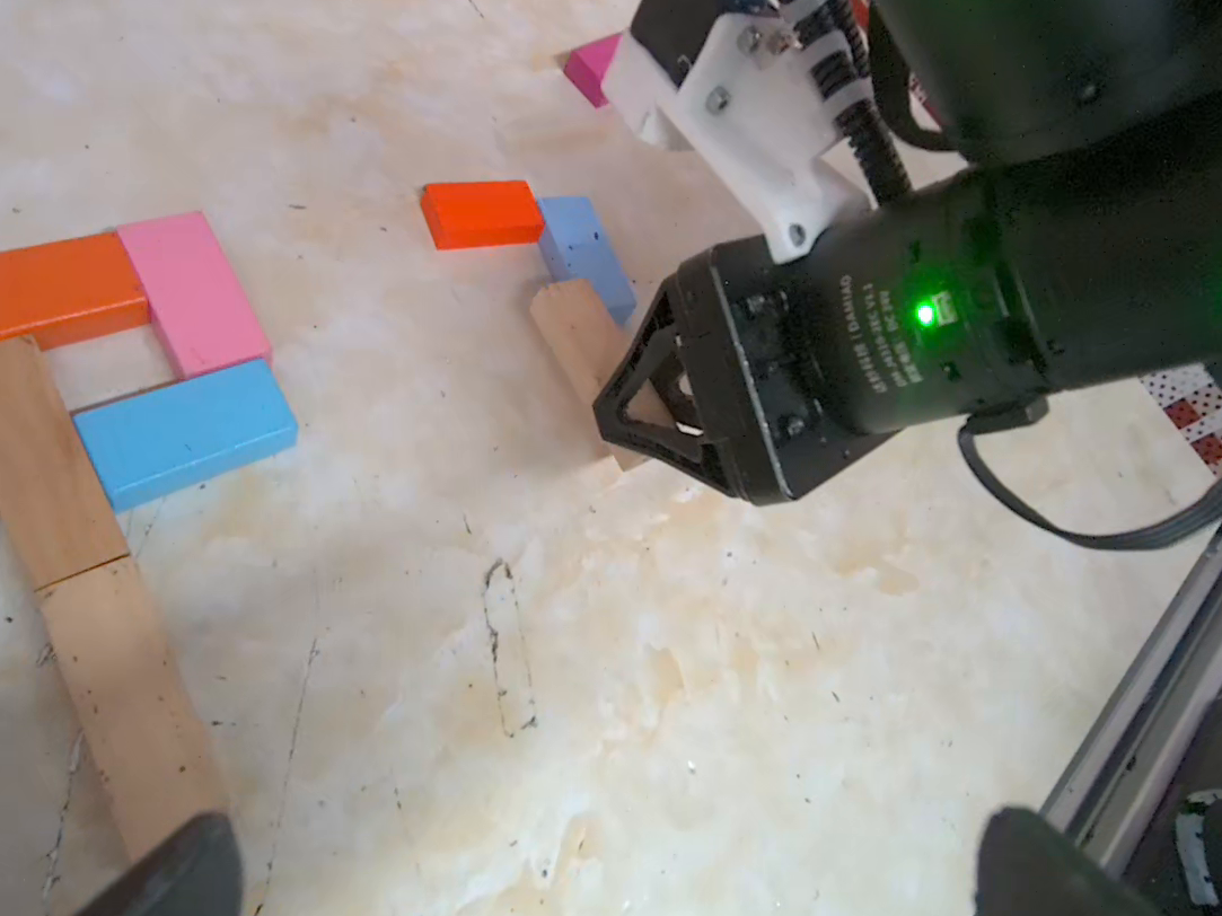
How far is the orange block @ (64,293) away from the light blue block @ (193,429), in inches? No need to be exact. 2in
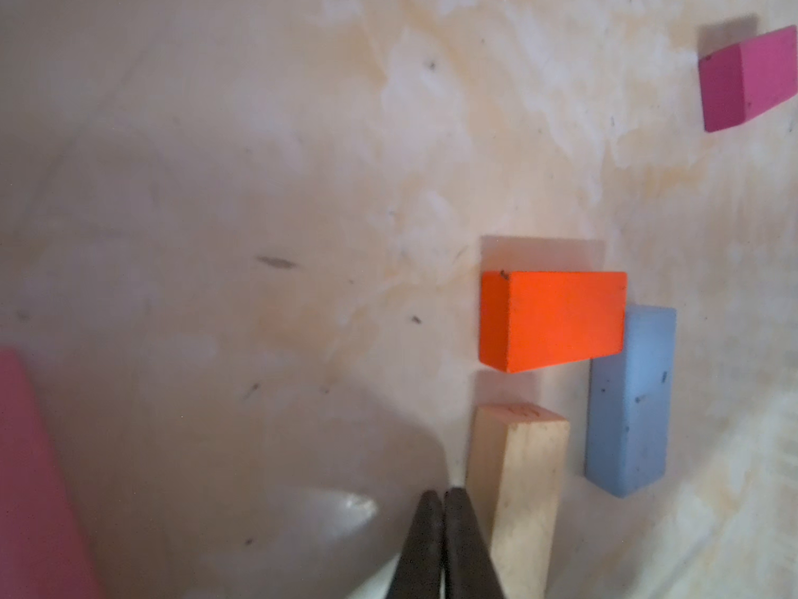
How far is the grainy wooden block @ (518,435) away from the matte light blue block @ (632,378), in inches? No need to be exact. 2in
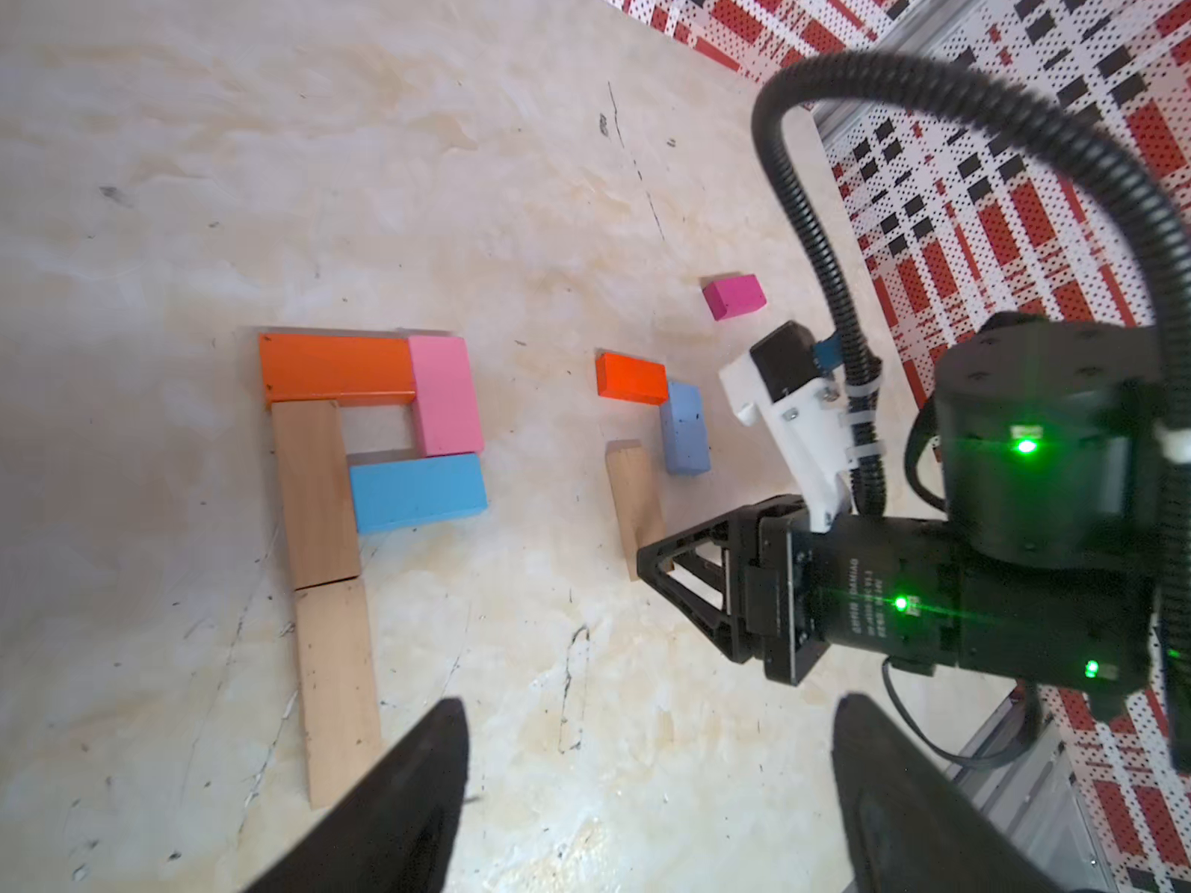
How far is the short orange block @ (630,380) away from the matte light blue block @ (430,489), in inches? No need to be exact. 6in
